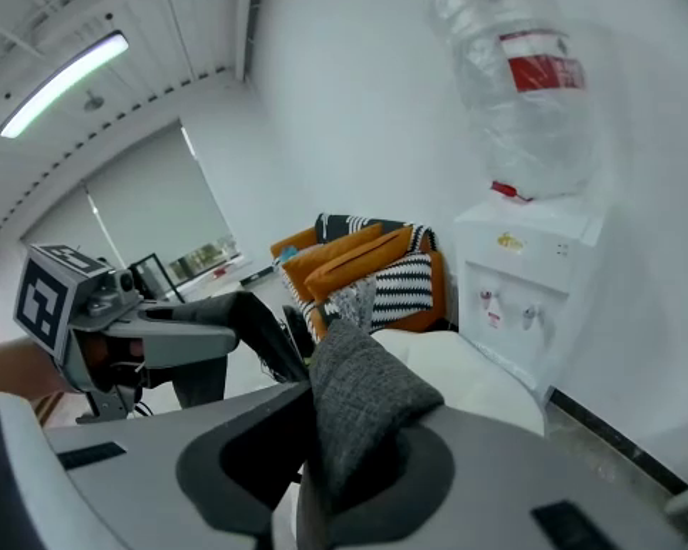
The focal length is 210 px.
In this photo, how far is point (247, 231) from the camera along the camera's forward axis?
2665mm

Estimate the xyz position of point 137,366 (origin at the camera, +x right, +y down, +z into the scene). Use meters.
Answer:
(-0.157, 0.072, 0.115)

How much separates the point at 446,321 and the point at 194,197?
10.185ft

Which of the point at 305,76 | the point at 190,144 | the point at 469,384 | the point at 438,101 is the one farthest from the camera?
the point at 190,144

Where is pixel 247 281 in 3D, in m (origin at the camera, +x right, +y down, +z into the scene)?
(-1.346, 0.091, 2.802)

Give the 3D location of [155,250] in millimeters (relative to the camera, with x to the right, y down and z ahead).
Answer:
(-2581, -350, 2320)

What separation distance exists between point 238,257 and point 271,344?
9.906 feet

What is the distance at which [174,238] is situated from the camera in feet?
7.869

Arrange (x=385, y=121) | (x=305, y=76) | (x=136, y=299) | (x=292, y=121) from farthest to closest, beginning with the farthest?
(x=292, y=121), (x=305, y=76), (x=385, y=121), (x=136, y=299)

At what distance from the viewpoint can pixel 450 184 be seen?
0.756 m

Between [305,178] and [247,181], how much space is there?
977mm

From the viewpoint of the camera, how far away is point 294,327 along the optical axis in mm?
1120

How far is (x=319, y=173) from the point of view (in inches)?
67.68

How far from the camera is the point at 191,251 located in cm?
255.1

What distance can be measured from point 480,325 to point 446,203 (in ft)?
1.682

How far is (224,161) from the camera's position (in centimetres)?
229.6

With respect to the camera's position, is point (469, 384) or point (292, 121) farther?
point (292, 121)

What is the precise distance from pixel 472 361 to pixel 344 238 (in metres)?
0.741

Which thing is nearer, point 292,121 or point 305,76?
point 305,76

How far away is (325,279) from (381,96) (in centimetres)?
85.3

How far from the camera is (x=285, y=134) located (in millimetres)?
1958

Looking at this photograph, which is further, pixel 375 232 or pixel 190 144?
pixel 190 144

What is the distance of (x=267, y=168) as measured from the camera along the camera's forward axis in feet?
8.213
